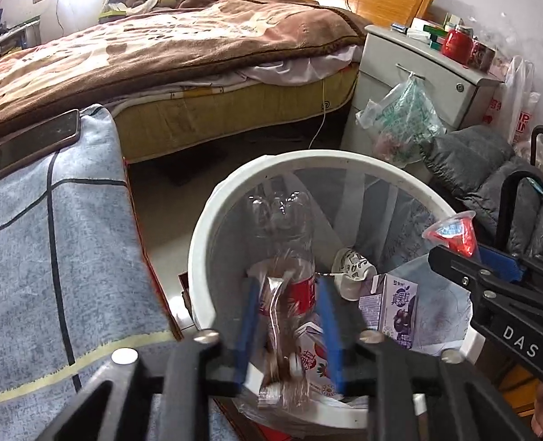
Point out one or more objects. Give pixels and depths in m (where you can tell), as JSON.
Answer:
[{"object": "clear plastic cup", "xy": [453, 232]}, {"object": "purple carton", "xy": [397, 304], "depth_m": 0.230}, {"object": "phone", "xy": [33, 145]}, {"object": "brown snack wrapper", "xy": [277, 335]}, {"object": "blue-grey cloth", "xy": [47, 264]}, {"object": "cola bottle", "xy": [287, 227], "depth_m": 0.210}]

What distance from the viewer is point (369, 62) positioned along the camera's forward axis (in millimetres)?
712

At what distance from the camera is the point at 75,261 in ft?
0.519

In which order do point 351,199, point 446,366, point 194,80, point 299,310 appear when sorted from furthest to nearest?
point 194,80, point 351,199, point 299,310, point 446,366

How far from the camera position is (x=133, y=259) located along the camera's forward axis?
0.609 feet

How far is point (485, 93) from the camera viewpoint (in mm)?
537

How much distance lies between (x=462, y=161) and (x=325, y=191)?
0.303 m

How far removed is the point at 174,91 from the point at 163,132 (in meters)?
0.109

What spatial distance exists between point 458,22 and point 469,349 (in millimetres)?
1179

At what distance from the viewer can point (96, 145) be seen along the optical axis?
25.2 centimetres

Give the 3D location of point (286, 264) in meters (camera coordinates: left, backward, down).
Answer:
(-0.012, -0.221, 0.035)

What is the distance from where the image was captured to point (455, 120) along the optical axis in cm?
56.3

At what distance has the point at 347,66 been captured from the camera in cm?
77.2

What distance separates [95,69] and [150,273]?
2.524 feet

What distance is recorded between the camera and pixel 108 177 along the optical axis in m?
0.231

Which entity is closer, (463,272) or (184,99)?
(463,272)

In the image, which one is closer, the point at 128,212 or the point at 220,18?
the point at 128,212

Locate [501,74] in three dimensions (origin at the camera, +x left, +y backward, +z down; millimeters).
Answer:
(-730, -551, -470)
